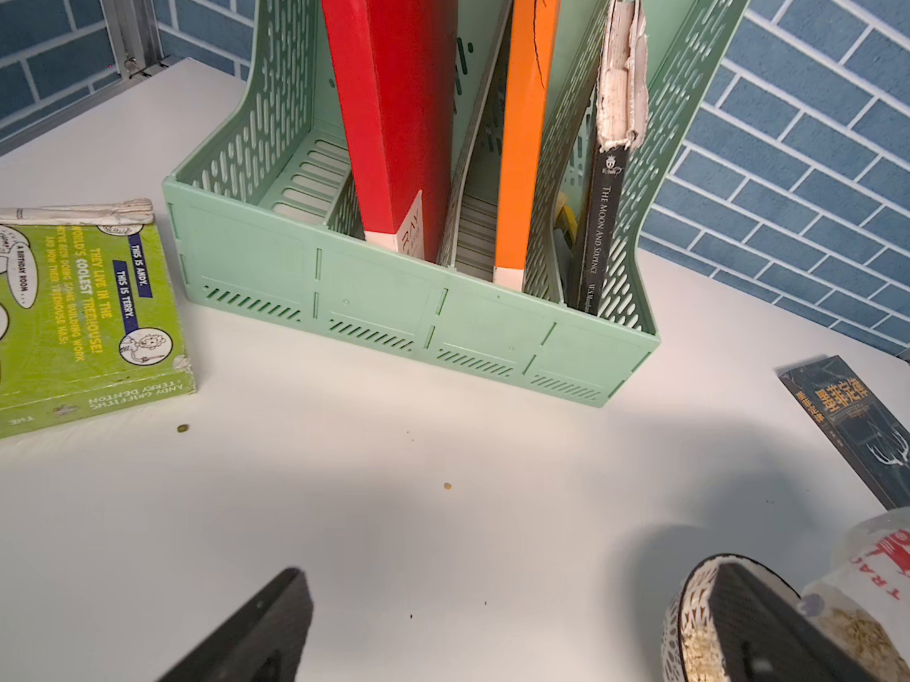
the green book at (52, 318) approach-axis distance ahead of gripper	0.141 metres.
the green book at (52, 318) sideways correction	0.244 metres to the left.
